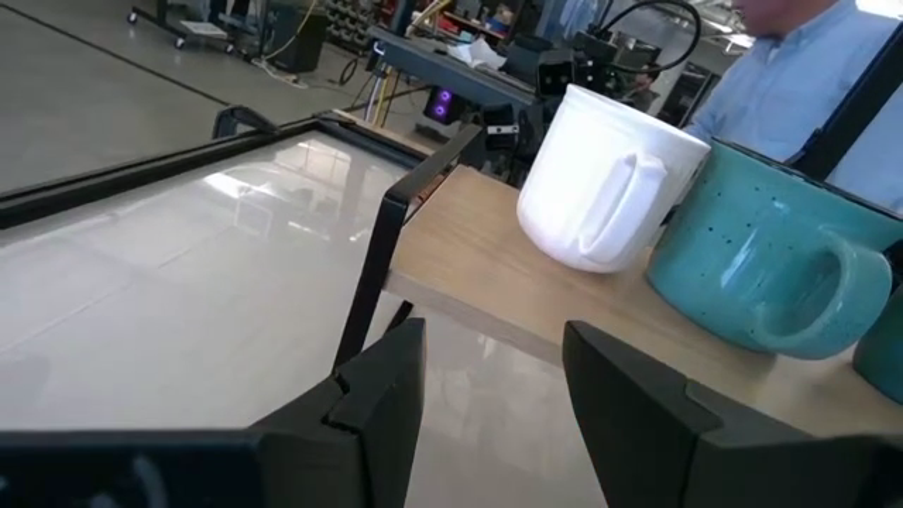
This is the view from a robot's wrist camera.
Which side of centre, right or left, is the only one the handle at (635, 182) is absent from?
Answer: Left
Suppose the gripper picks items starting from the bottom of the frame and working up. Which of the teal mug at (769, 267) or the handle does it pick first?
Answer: The teal mug
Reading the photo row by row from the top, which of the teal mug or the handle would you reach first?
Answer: The handle
